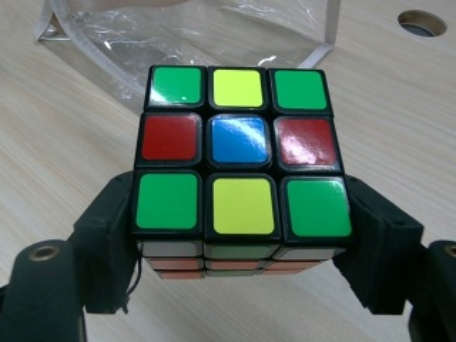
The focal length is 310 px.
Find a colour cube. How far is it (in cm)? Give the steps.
Location: (241, 204)
Opposite edges: (134, 172), (342, 172)
Span in the image = 342 − 134 = 208 px
True span ≈ 5.4 cm
Distance from the camera = focal length × true span ÷ span in the image = 310 × 5.4 ÷ 208 = 8.0 cm
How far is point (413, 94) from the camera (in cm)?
27.9
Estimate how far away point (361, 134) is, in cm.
25.5
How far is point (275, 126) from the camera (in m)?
0.087
